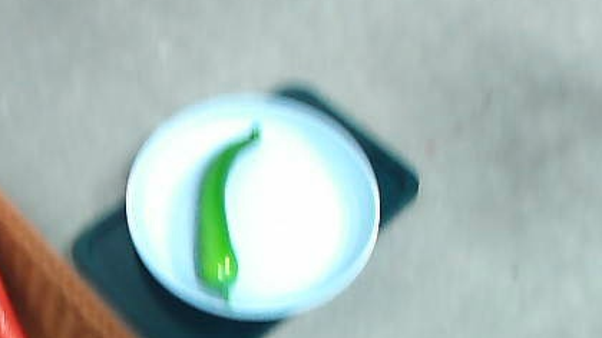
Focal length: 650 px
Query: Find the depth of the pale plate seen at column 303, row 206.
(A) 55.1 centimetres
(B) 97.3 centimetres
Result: A
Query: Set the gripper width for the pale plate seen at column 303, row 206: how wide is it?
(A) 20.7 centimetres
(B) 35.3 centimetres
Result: A
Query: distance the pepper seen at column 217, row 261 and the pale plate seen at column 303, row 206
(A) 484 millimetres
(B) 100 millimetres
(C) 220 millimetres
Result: B
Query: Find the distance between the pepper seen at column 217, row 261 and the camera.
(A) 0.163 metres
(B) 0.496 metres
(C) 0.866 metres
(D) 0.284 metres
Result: B
